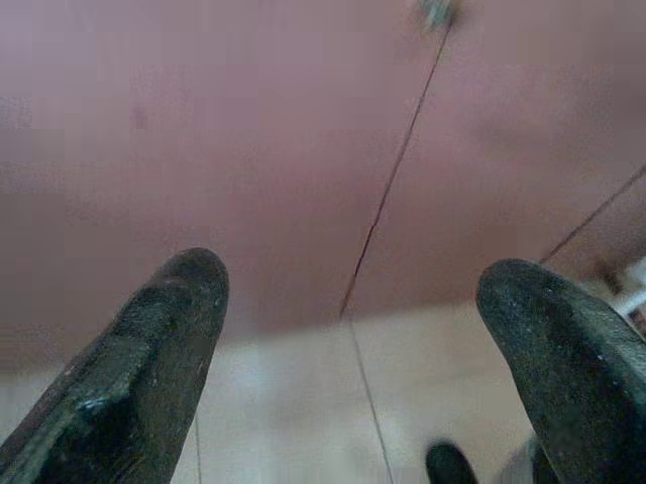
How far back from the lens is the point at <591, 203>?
Roughly 57.3 cm.
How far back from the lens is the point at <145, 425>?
Roughly 6.2 cm.
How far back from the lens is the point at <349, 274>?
Roughly 60.5 cm.
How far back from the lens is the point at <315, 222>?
Roughly 47.5 cm.
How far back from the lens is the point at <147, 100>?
Roughly 28.8 cm.
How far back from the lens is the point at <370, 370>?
Roughly 77.8 cm.
